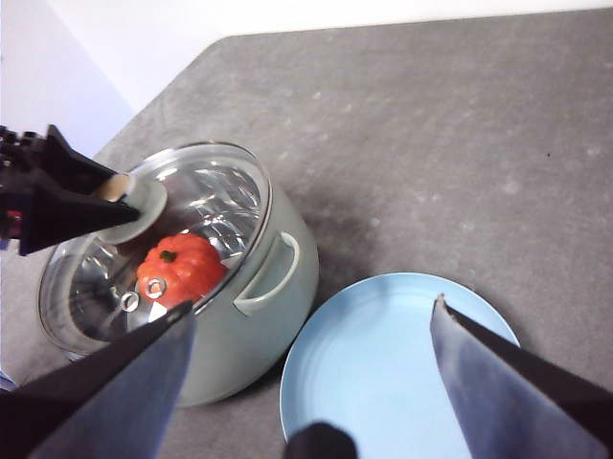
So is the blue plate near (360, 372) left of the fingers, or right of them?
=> right
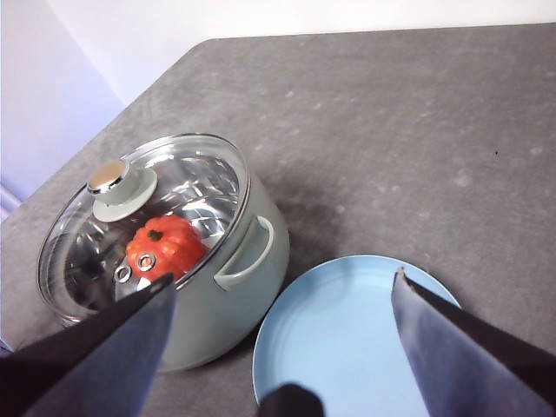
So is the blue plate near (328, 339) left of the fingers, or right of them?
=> right
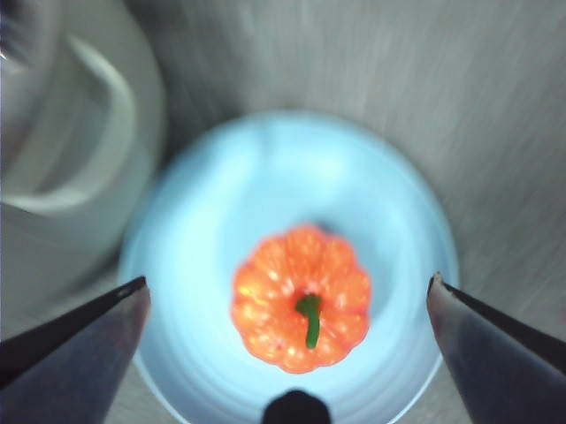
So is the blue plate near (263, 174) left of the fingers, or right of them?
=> left
